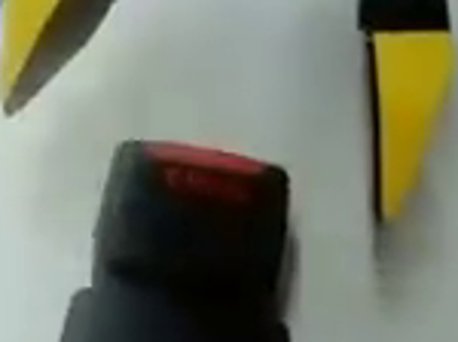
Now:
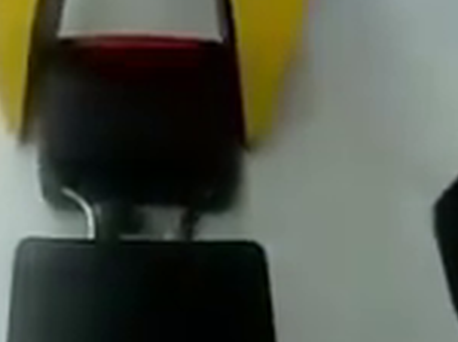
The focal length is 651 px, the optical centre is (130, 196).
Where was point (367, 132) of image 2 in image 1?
[107, 130]
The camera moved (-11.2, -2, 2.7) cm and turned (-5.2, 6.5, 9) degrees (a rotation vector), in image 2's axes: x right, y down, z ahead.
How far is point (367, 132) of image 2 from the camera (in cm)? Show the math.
Match in image 1: (107, 130)
Lens distortion: too large to triangulate
Estimated depth ≈ 19.2 cm
